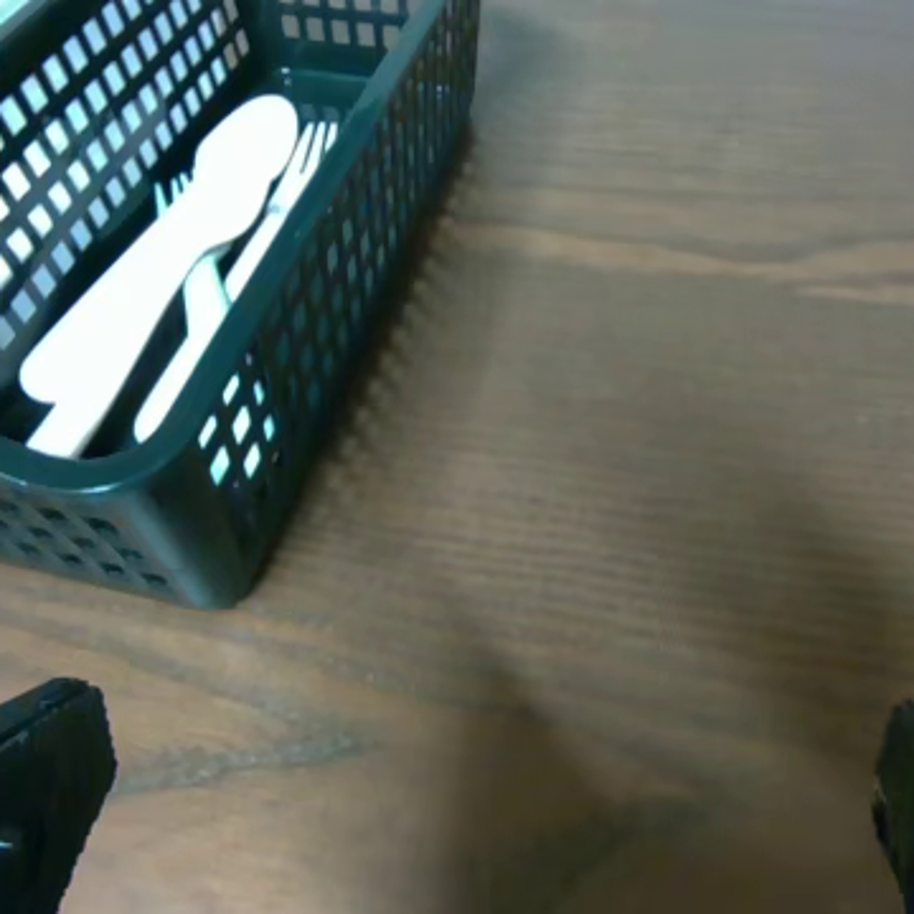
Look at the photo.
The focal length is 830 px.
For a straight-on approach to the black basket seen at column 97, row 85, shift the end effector 5.4 inches to the left and 2.7 inches up.
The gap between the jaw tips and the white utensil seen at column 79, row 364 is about 9.0 inches.
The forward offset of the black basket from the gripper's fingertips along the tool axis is 9.5 inches.
